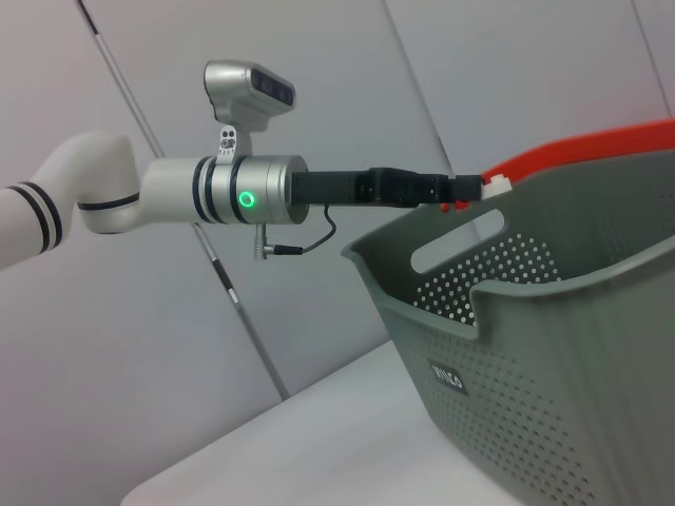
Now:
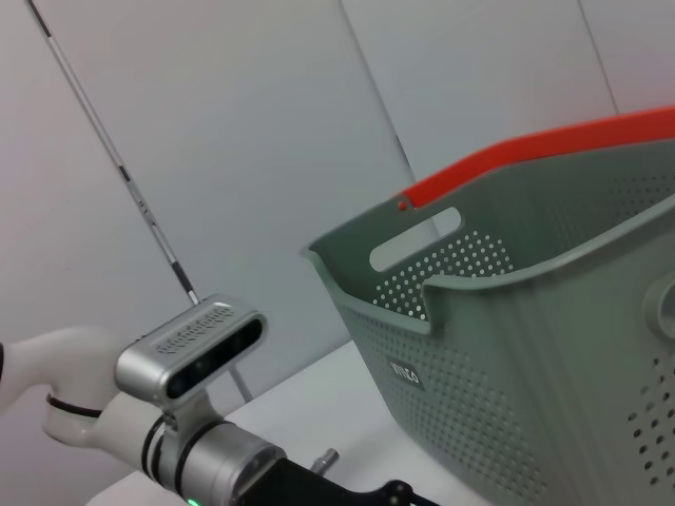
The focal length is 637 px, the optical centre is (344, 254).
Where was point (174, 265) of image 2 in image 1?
[215, 262]
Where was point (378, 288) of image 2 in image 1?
[418, 290]
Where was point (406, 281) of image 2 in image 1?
[447, 284]
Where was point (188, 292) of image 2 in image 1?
[228, 290]
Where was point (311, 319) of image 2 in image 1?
[349, 320]
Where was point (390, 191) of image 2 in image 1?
hidden
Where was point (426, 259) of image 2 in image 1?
[468, 262]
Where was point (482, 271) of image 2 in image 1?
[525, 274]
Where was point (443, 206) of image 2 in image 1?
[486, 208]
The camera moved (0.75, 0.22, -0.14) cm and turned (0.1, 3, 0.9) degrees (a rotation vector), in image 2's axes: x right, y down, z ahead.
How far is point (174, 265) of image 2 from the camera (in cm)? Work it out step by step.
In image 1: (215, 262)
Lens distortion: small
Corrected for the turn = (215, 262) rotated by (-0.1, -3, -0.9) degrees = (180, 266)
Disparity in x = 180 - 174 = 6 px, too small to triangulate
Depth by eye ≈ 84.1 cm
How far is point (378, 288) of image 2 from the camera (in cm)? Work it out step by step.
In image 1: (418, 290)
Lens distortion: small
Corrected for the turn = (418, 290) rotated by (-0.1, -3, -0.9) degrees = (385, 290)
Disparity in x = 385 - 378 = 7 px, too small to triangulate
Depth by eye ≈ 65.2 cm
